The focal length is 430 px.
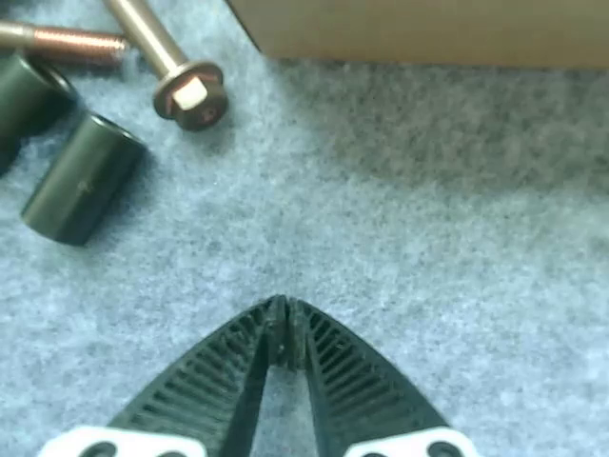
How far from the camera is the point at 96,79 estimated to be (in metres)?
0.125

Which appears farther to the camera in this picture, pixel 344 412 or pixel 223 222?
pixel 223 222

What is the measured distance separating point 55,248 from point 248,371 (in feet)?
0.252

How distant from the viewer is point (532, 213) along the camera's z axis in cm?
11.4

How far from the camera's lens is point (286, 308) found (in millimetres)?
121

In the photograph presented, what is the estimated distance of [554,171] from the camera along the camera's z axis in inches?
4.47

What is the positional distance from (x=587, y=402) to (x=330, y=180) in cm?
9.2

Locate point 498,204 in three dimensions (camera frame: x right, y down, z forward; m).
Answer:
(0.049, -0.007, 0.115)

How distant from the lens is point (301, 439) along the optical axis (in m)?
0.124

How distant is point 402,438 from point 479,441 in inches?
2.29

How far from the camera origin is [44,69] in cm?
12.1

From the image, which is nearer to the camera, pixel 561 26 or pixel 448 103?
pixel 561 26

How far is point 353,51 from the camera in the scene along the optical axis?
108 mm

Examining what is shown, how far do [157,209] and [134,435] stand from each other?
0.227 feet

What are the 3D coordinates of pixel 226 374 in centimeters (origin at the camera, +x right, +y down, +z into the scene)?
(-1.9, 3.1, 9.2)

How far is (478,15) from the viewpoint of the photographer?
7.9cm

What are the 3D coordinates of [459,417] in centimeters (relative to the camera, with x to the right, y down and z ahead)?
(4.0, 5.2, 11.9)

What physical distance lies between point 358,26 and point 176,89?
48mm

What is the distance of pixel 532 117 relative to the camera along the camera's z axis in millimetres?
113

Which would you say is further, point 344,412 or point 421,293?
point 421,293

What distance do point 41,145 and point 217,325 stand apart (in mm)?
74
